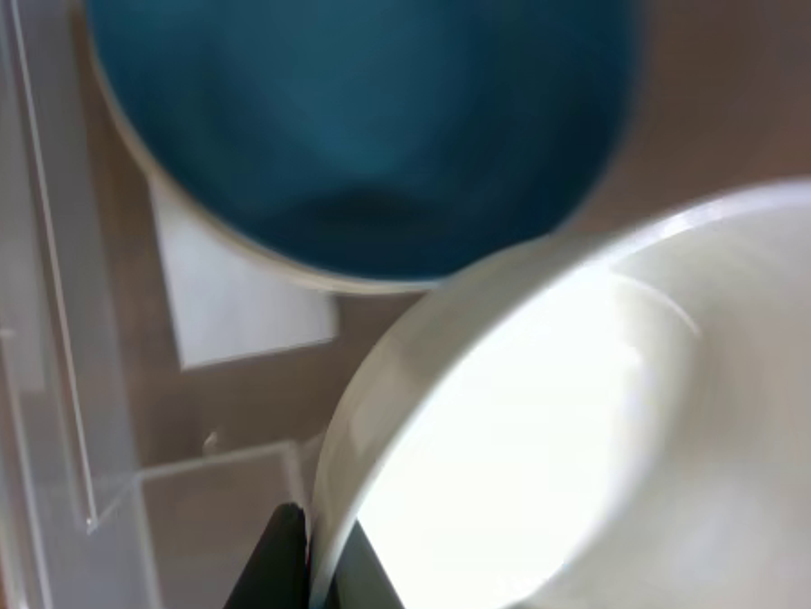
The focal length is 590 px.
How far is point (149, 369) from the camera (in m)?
0.258
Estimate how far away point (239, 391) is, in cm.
26.7
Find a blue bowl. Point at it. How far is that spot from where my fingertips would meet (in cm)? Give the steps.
Where the fingertips would meet: at (313, 535), depth ≈ 9.5 cm
Blue bowl: at (383, 132), depth ≈ 26.1 cm
Forward = object depth − fingertip depth = 26.1 − 9.5 = 16.6 cm
Right of the fingertips ≈ 2.9 cm
Down from the fingertips ≈ -12.0 cm
Distance = √(forward² + right² + down²) = √(16.6² + 2.9² + (-12.0)²) = 20.7 cm
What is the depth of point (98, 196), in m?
0.255
